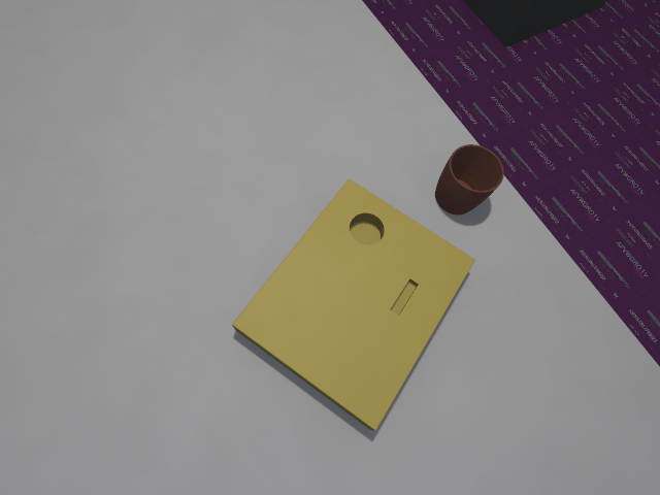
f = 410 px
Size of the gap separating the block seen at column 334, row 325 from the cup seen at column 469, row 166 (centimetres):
4 cm
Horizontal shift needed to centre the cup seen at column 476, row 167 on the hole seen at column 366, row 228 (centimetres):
11 cm
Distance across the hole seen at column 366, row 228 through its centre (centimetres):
3 cm
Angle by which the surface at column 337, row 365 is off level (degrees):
0 degrees
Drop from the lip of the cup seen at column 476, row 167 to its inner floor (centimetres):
5 cm
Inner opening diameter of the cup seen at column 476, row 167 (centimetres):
5 cm
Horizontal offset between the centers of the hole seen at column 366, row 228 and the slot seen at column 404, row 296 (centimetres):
7 cm
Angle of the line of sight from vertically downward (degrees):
23 degrees
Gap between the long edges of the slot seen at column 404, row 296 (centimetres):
1 cm
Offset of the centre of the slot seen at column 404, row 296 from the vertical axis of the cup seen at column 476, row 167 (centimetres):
13 cm
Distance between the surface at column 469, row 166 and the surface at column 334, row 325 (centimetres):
21 cm
